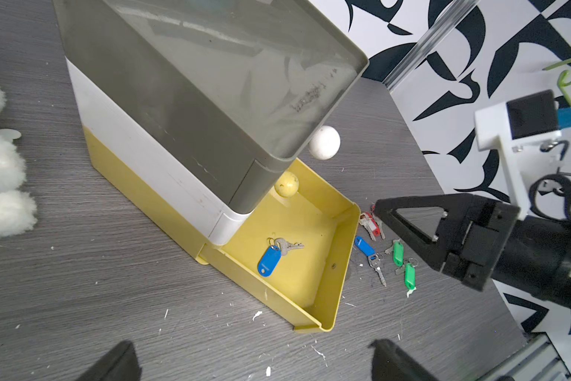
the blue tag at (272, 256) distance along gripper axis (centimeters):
24
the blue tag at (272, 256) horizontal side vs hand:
right
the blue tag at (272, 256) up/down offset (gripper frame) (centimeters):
down 13
